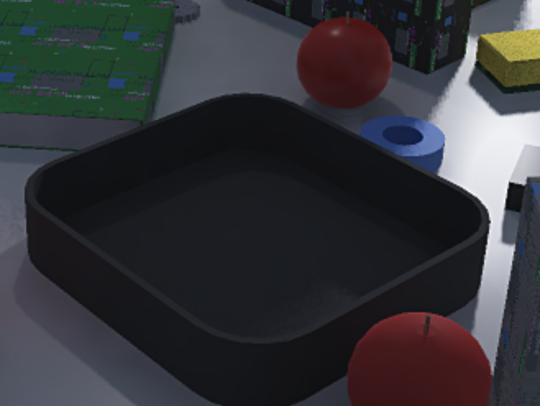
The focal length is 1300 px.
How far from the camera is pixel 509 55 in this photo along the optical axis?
1.154 metres

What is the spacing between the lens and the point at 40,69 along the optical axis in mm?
1088

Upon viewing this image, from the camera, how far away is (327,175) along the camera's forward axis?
1012 millimetres

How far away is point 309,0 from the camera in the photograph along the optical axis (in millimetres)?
1250

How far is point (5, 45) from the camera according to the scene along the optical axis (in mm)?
1126

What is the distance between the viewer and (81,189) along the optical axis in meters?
0.951

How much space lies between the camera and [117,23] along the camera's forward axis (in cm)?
117.4

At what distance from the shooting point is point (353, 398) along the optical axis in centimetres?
74.9

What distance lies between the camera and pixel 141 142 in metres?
0.976
